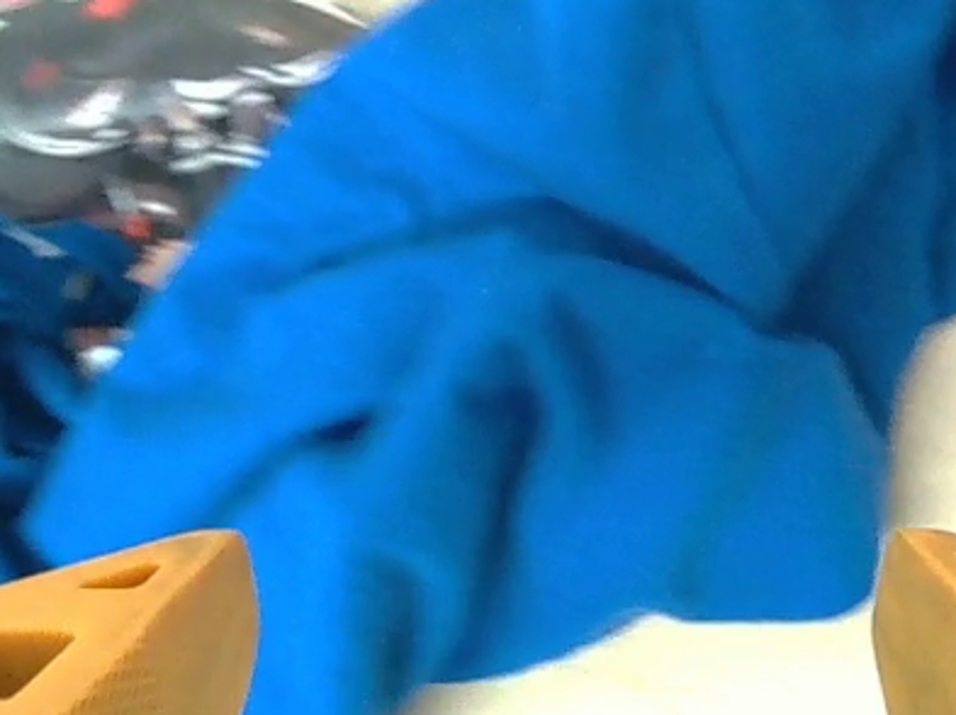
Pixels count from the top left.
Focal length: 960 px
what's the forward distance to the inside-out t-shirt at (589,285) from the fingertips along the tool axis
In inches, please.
3.3 inches more.

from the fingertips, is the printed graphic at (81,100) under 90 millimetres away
no

